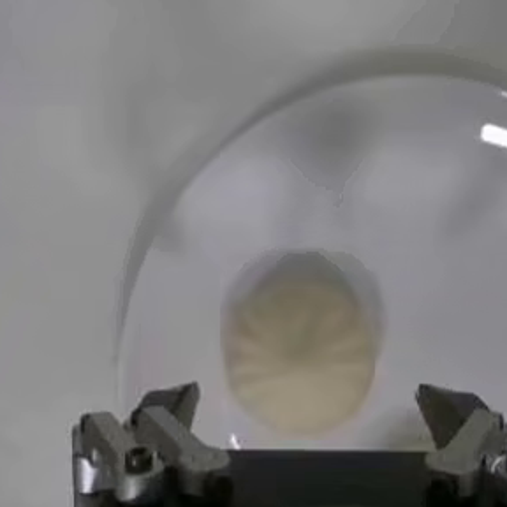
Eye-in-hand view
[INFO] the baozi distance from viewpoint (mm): 321
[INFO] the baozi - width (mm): 90
